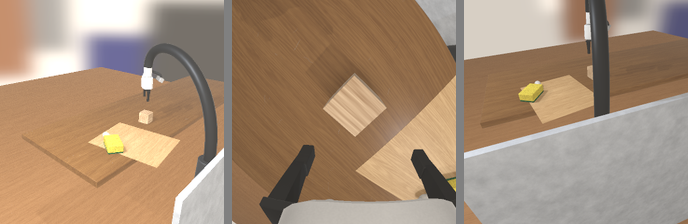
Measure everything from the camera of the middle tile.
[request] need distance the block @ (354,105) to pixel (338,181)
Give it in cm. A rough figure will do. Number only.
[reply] 20
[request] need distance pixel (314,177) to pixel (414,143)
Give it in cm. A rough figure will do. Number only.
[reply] 23
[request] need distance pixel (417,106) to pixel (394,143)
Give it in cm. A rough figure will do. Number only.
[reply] 8
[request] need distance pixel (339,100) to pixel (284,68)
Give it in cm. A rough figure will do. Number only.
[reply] 12
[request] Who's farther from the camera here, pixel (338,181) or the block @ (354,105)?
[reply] pixel (338,181)
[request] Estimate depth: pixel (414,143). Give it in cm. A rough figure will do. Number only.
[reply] 26
